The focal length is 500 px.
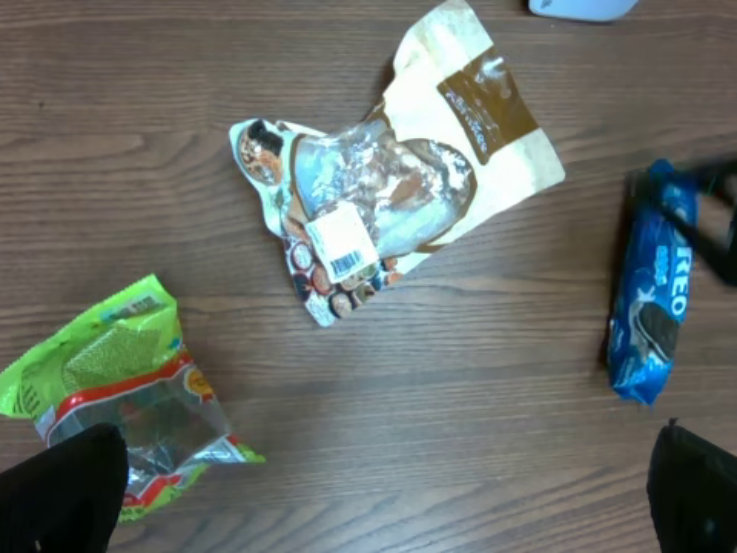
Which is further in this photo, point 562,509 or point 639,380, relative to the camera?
point 562,509

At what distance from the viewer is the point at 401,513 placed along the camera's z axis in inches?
15.10

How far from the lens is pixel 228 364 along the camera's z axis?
37.3cm

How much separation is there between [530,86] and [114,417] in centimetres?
39.4

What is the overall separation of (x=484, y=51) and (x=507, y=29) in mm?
59

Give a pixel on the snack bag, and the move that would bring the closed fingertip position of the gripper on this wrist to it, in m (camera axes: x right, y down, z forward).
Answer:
(380,175), offset (0.006, -0.103, 0.248)

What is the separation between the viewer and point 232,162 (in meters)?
0.380

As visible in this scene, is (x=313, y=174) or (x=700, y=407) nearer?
(x=313, y=174)

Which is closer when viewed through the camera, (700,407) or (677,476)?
(677,476)

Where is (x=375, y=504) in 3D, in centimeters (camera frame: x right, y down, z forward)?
(0.5, 17.5, 38.1)

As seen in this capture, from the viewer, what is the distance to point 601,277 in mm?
413

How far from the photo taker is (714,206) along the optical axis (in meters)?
0.429

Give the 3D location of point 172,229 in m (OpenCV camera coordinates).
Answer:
(-0.145, -0.035, 0.372)

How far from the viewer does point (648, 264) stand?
1.233 feet

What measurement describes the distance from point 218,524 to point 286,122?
30.5 cm

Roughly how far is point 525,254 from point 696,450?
34.5 centimetres

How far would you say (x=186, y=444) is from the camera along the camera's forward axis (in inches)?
11.85

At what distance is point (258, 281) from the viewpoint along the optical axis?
378mm
